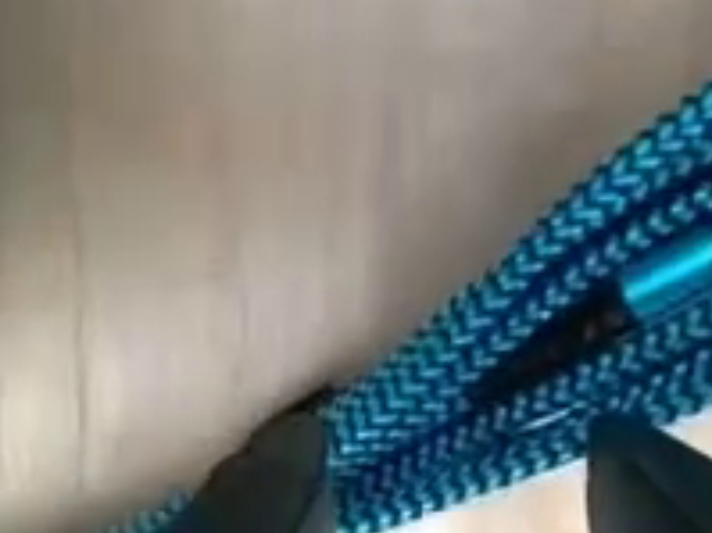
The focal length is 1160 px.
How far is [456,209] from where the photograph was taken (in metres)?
0.13

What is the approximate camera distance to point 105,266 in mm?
138

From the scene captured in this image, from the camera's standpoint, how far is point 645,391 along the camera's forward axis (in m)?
0.12

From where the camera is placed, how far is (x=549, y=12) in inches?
4.62

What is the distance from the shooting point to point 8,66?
12.9 centimetres

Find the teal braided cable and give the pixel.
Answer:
(695,277)

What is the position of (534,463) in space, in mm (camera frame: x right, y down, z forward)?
(19, 21, 127)

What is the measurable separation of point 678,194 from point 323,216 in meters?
0.04

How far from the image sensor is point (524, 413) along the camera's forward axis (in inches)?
4.94

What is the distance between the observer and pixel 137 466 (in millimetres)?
150

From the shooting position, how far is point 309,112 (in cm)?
12.6

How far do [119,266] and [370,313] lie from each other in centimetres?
3.0

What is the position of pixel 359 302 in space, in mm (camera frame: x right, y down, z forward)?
(0, 4, 135)

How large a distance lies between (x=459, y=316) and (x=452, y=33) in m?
0.03

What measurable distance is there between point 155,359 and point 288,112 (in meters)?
0.04
